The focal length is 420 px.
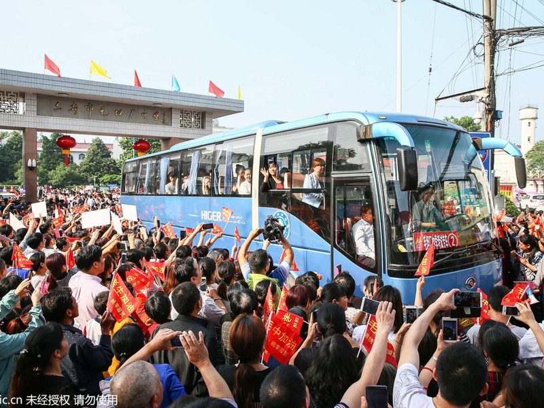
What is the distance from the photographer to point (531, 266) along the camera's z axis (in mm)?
6720

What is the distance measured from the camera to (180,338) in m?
2.24

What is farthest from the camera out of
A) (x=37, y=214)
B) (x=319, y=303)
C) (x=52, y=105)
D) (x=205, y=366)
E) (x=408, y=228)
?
(x=52, y=105)

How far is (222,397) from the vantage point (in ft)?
7.16

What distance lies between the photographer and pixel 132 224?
14437mm

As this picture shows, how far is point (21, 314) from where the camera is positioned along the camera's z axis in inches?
147

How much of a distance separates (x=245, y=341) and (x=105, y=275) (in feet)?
11.6

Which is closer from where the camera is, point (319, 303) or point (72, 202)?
point (319, 303)

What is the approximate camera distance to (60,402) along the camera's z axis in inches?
93.7

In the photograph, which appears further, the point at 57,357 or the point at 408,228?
the point at 408,228

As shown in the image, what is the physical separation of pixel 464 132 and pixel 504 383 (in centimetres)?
525

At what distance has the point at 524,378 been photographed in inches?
78.5

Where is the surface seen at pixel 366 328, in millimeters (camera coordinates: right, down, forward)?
(629, 829, 2806)

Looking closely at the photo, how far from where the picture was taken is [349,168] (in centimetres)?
628

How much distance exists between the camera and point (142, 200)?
14.1 meters

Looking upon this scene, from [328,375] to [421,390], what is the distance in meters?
0.49

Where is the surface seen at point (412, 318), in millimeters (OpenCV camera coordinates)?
(914, 746, 2735)

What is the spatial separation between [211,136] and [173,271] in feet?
21.4

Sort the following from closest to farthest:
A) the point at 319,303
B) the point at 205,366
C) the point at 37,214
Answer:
1. the point at 205,366
2. the point at 319,303
3. the point at 37,214

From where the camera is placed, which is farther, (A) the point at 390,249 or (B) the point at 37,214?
(B) the point at 37,214

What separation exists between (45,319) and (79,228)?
7.20 meters

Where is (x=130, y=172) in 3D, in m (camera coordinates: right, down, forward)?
(-5.19, -1.16, 15.47)

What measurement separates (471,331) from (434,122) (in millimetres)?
3681
